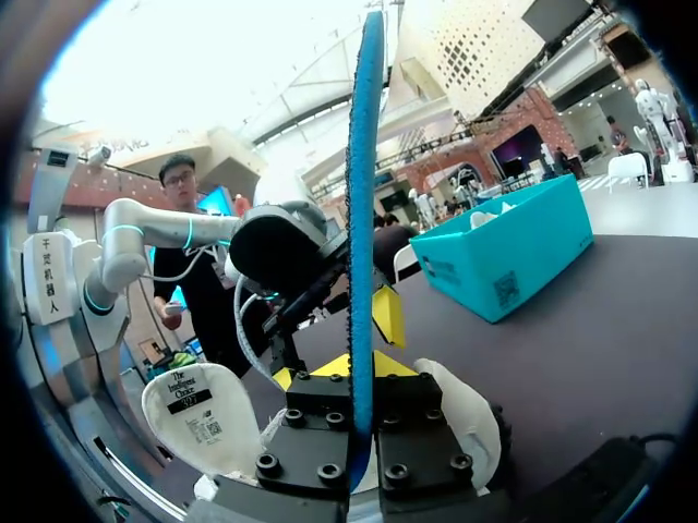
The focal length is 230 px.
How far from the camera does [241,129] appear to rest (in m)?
5.11

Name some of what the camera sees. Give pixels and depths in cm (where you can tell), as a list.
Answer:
- shoe [464,413]: 8.7 cm
- insole [362,165]

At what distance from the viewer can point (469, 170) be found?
6.00 meters

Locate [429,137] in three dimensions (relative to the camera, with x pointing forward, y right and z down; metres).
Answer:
(6.630, 2.152, -4.379)

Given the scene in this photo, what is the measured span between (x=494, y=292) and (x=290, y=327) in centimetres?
26.5

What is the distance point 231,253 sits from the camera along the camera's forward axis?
17.6 cm

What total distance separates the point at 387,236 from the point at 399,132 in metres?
6.48

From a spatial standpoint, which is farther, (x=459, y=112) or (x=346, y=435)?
(x=459, y=112)

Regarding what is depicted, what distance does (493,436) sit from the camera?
0.08 meters

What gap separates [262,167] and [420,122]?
17.486 feet

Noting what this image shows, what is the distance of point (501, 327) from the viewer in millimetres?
273

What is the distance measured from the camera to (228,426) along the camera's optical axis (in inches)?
3.99

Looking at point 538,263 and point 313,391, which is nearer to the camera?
point 313,391

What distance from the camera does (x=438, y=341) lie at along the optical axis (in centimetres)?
33.3

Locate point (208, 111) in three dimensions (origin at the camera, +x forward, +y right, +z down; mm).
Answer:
(3935, -4137, -4140)

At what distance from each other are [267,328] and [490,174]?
7.70 metres

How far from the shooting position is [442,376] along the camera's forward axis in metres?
0.10
